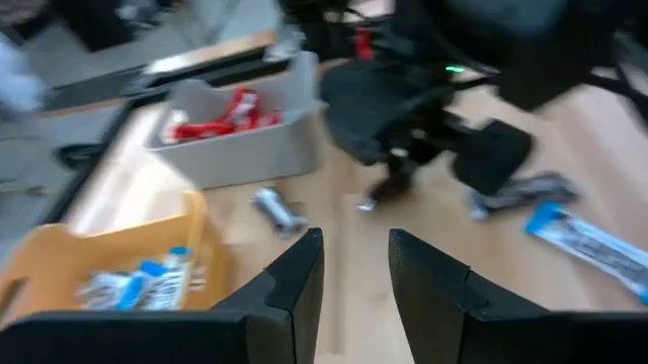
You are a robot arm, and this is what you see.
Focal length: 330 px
Q: Determine the left-right offset of the orange basket near 55,258 from the fingertips. [inches]
A: Left by 11.4 inches.
Q: Determine the left-right offset of the grey basket near 264,153 from the fingertips. [inches]
A: Left by 3.1 inches.
Q: What distance along the pointing axis separates the jaws from the orange basket near 55,258 (inches)?
A: 7.4 inches.
Q: What is the forward (approach-axis) distance from the jaw tips to the grey basket near 264,153 (inches)?
A: 9.7 inches.
